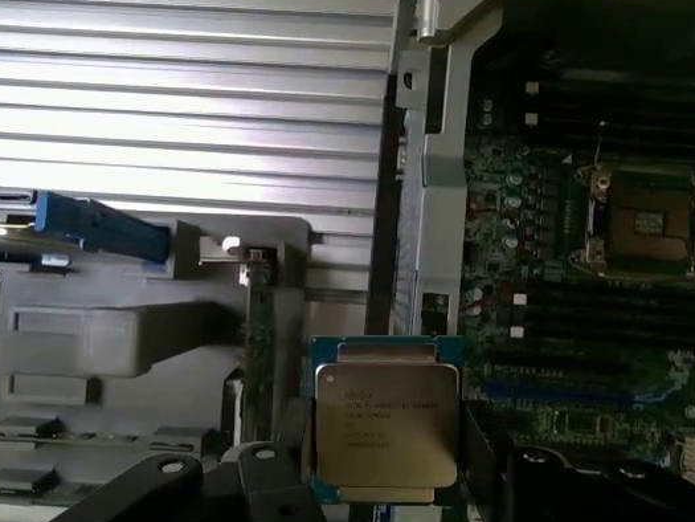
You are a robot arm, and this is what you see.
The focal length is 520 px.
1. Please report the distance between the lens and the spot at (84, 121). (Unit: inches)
14.7
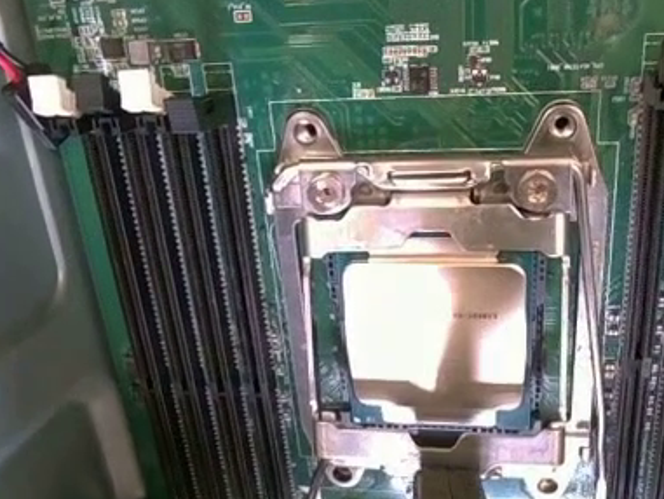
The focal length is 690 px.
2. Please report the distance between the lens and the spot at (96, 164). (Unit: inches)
6.7
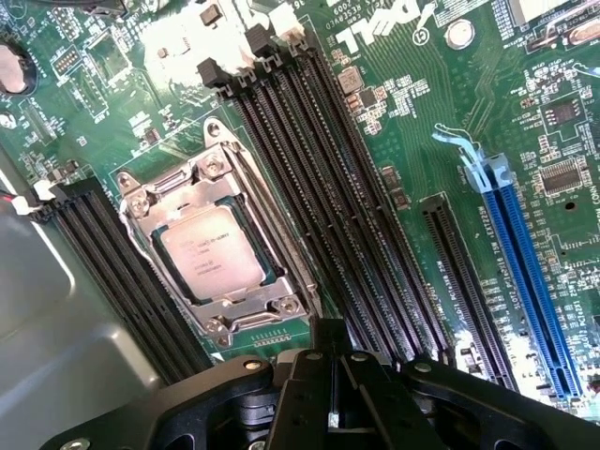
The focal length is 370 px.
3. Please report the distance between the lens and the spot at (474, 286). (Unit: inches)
5.4
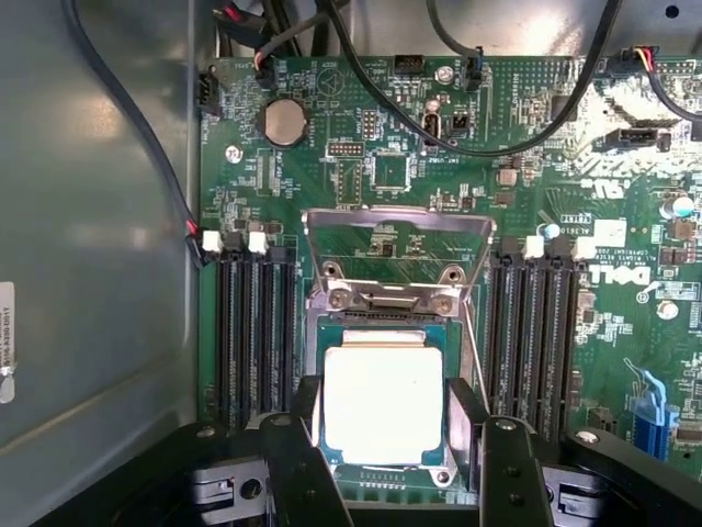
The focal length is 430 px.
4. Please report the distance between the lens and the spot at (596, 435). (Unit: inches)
3.9
